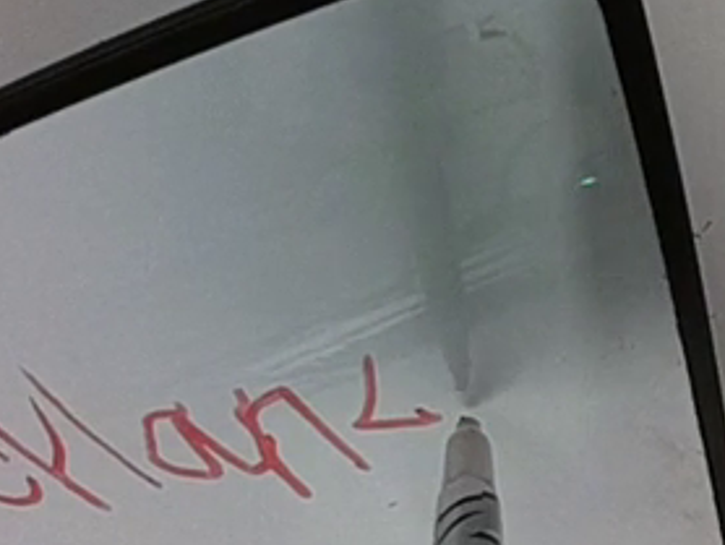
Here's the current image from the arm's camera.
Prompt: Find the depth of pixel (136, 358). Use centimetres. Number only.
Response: 15.9

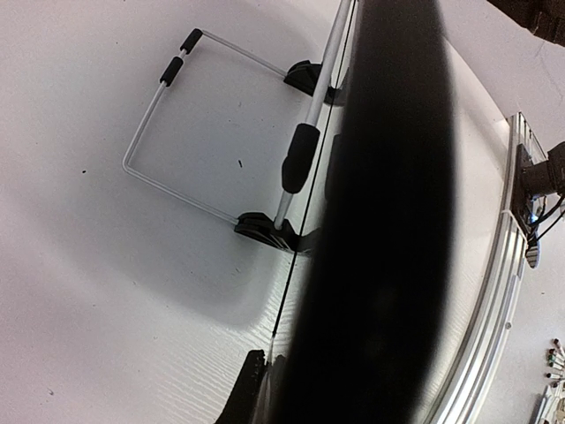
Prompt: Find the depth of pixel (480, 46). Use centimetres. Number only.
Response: 44.7

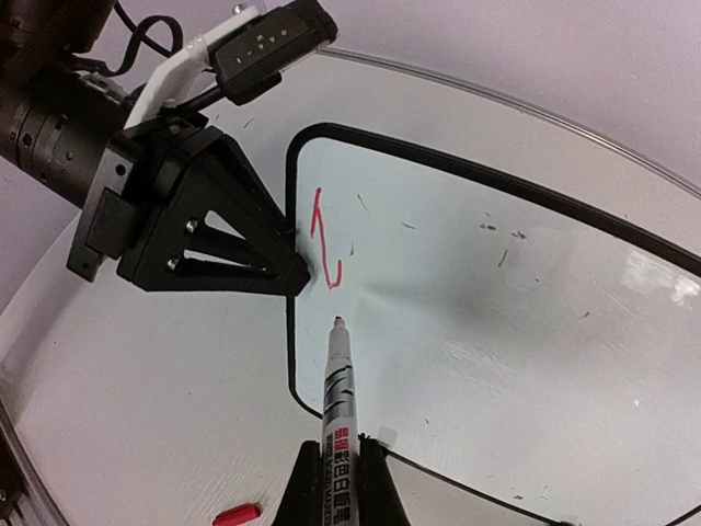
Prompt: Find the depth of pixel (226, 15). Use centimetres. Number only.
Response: 54.2

